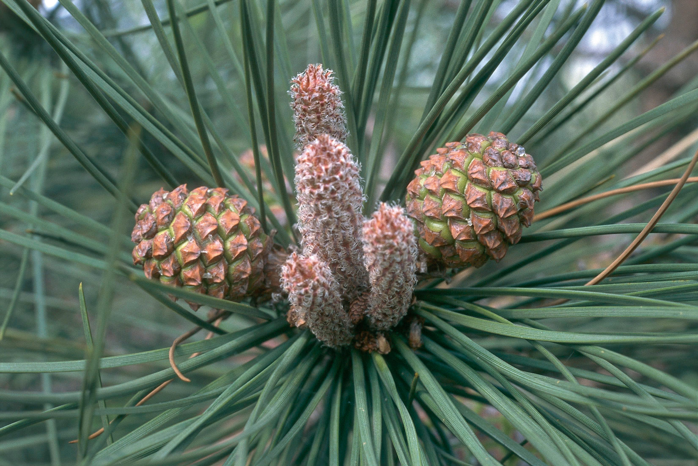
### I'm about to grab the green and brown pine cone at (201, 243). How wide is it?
1.2 inches

